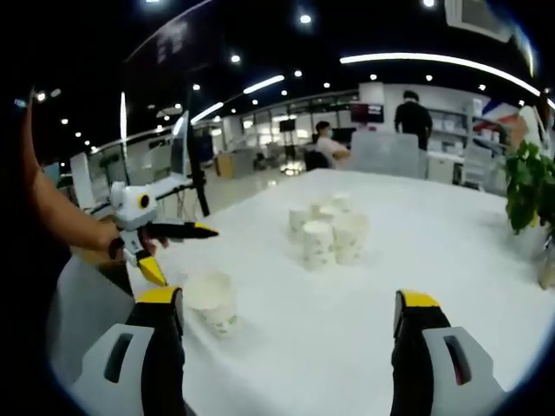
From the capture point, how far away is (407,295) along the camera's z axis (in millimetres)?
83

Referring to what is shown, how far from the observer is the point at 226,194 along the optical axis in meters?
3.90

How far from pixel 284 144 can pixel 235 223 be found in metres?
5.40

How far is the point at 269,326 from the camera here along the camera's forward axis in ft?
0.75

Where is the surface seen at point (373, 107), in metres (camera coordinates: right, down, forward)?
(1.405, -1.659, 2.386)

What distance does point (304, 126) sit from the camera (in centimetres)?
535.9

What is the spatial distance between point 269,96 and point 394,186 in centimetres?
565.2

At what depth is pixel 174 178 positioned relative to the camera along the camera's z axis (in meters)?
0.66

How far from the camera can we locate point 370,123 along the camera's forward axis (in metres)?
2.54

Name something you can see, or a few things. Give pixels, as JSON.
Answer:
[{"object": "plant", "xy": [529, 184]}]

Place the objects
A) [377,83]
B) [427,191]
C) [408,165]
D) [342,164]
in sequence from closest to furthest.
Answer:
[427,191] < [408,165] < [342,164] < [377,83]

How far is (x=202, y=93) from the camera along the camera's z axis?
3869 mm

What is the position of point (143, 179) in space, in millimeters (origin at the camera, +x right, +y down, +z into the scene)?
(-4616, -999, 4572)

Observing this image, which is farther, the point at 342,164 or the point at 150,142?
the point at 150,142

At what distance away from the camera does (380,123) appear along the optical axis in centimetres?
249.2

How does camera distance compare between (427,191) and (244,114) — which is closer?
(427,191)

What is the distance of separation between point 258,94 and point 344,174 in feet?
17.80

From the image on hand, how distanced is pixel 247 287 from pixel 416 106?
265.6cm
